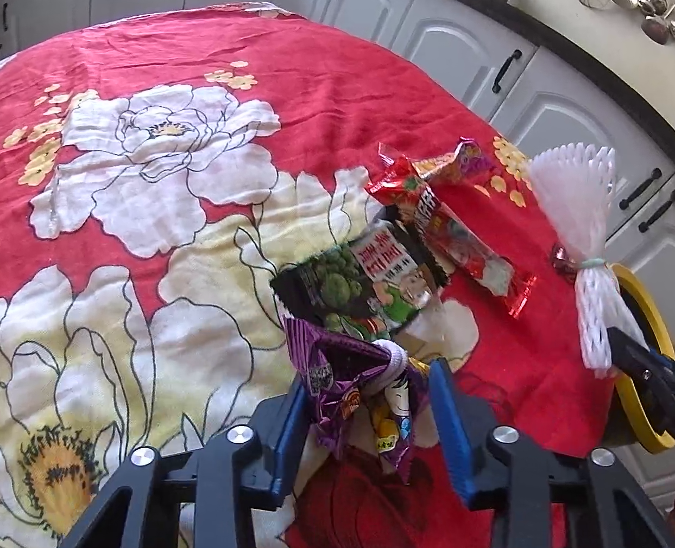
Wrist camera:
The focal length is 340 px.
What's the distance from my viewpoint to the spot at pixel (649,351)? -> It's roughly 4.7 in from the lens.
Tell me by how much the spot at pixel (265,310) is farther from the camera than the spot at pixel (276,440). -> About 2.3 in.
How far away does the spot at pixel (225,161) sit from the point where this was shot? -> Estimated at 6.9 in.
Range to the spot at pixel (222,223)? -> That's 5.9 in.
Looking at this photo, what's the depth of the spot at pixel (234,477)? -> About 2.4 in.
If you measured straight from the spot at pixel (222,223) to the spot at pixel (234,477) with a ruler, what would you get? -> That's roughly 4.6 in.
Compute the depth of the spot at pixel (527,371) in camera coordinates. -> 6.1 in from the camera.
